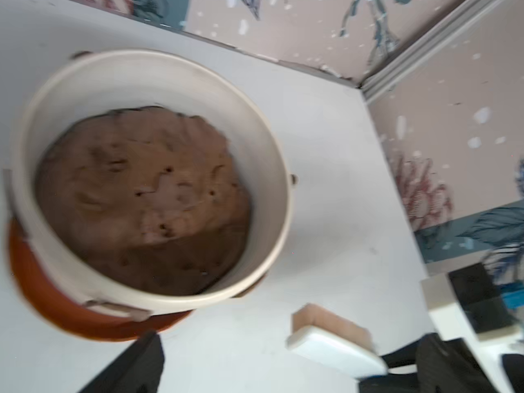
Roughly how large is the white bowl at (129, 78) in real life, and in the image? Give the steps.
True size ≈ 19.0 cm
Edge pixels: (125, 50), (174, 312)
Apparent size = sqrt((174 - 125)^2 + (312 - 50)^2) = 267 px
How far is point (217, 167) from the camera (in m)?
0.307
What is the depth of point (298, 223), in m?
0.497
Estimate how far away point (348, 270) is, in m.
0.533
